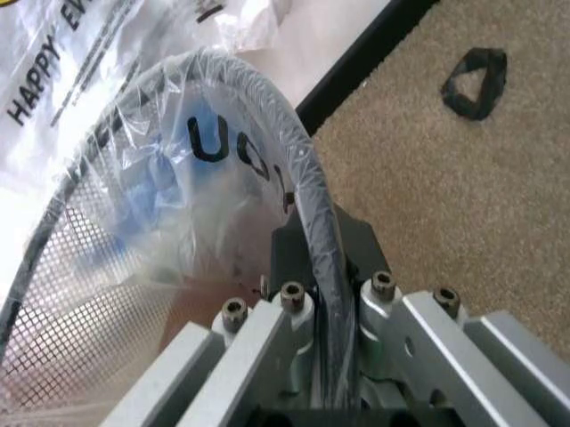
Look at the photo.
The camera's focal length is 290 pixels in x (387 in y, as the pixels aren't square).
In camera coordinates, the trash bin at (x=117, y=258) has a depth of 20.2 centimetres.
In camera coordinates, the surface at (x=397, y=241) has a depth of 34.9 centimetres.
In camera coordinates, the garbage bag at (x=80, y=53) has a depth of 26.7 centimetres.
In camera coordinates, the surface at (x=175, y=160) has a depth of 17.5 centimetres.
